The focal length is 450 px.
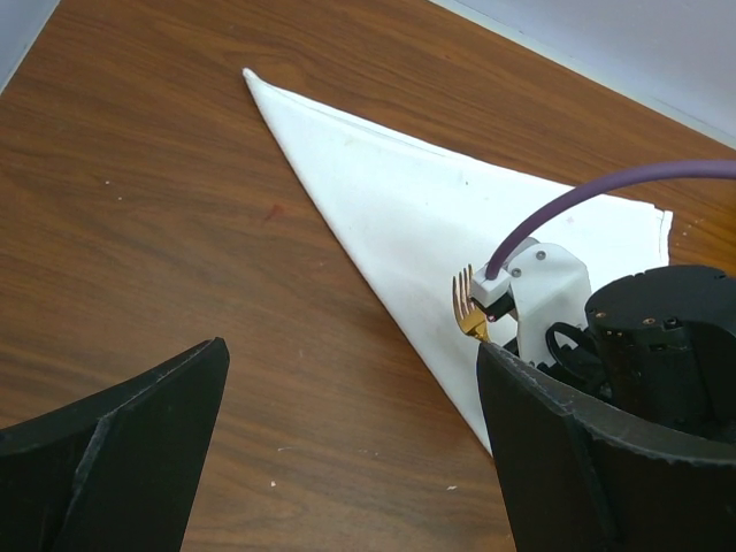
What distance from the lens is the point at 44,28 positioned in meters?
0.38

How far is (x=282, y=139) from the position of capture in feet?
1.33

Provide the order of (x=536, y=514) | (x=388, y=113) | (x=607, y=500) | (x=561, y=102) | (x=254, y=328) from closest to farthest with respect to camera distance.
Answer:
(x=607, y=500), (x=536, y=514), (x=254, y=328), (x=388, y=113), (x=561, y=102)

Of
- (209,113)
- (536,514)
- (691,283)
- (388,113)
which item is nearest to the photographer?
(536,514)

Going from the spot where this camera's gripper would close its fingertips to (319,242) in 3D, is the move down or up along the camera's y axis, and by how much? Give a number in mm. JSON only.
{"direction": "up", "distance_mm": 58}

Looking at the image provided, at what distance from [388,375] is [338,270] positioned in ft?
0.33

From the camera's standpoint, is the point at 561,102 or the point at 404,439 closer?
the point at 404,439

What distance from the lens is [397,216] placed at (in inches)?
16.58

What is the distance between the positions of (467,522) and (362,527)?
0.09 m

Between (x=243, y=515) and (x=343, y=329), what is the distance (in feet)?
0.53

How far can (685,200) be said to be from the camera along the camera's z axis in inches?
20.37

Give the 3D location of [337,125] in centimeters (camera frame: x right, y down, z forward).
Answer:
(-3.6, -14.6, 42.5)

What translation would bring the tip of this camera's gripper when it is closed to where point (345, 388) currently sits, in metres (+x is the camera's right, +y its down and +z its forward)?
(-0.017, 0.067, 0.229)

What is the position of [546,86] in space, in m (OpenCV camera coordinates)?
(0.193, -0.217, 0.501)

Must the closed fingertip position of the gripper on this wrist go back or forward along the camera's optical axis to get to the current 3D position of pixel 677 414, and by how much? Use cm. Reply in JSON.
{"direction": "forward", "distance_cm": 3.3}

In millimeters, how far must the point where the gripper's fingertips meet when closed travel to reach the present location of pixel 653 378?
126

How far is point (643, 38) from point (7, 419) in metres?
0.69

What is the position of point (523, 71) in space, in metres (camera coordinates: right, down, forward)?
(0.166, -0.232, 0.497)

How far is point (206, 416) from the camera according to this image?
0.426ft

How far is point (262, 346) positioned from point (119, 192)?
173mm

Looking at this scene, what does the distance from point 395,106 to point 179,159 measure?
210 mm

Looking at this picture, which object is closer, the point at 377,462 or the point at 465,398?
the point at 377,462

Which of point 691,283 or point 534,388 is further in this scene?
point 691,283

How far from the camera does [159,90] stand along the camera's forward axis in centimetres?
39.0

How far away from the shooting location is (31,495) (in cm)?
6.4

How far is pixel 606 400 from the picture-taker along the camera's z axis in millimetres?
241

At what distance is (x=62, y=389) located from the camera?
0.33m
